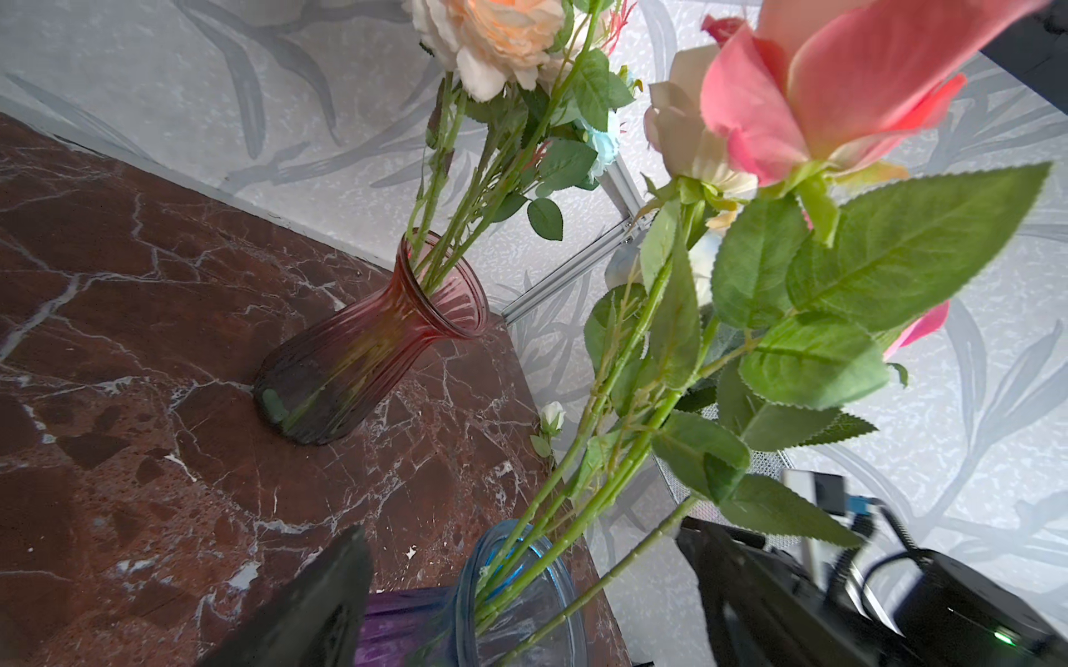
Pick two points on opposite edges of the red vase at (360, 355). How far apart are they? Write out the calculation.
Actual span ≈ 22.5 cm
Edges: (274, 429), (468, 264)
Span in the image = √((468 - 274)² + (429 - 264)²) = 255 px
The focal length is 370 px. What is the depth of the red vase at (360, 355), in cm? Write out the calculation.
Depth = focal length × actual span / span in the image = 370 × 22.5 / 255 = 32.6 cm
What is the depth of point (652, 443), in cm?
16.3
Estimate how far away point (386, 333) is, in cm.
30.6
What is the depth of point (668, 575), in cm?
70.0
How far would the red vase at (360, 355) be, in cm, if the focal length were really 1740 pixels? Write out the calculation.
Depth = focal length × actual span / span in the image = 1740 × 22.5 / 255 = 153.5 cm
